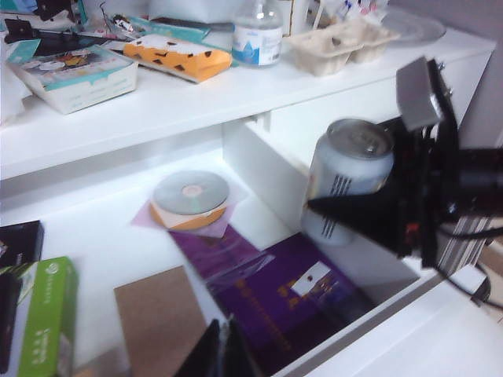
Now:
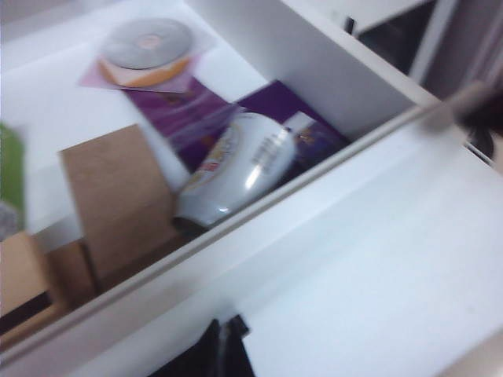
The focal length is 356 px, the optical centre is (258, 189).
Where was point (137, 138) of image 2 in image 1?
[183, 280]
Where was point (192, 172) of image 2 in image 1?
[227, 316]
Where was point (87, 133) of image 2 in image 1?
[135, 270]
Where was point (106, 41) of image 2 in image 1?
[157, 188]
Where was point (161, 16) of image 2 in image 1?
[203, 170]
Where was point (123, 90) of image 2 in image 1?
[169, 232]
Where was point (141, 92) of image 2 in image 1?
[185, 235]
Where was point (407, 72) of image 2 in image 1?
hidden
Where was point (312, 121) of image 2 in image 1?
[330, 271]
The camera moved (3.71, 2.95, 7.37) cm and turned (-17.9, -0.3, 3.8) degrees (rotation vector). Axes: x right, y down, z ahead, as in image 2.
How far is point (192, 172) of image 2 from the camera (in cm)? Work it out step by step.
Match in image 1: (227, 316)
Lens distortion: small
Corrected for the turn = (227, 316) rotated by (17.9, 0.3, -3.8) degrees = (235, 201)
Shift in x = 235 - 192 = 43 px
Pixels from centre = 235 - 258 = -23 px
Depth = (focal length · move right - pixels from centre · move ahead) / shift = (356 · 3.71 - (-23) · 7.37) / 43 = (1320.76 - (-169.51)) / 43 = 1490.27 / 43 = 34.7 cm
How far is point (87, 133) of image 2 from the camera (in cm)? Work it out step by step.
Match in image 1: (135, 270)
Lens distortion: small
Corrected for the turn = (135, 270) rotated by (17.9, 0.3, -3.8) degrees = (142, 165)
Shift in x = 142 - 87 = 55 px
Pixels from centre = 142 - 258 = -116 px
Depth = (focal length · move right - pixels from centre · move ahead) / shift = (356 · 3.71 - (-116) · 7.37) / 55 = (1320.76 - (-854.92)) / 55 = 2175.68 / 55 = 39.6 cm
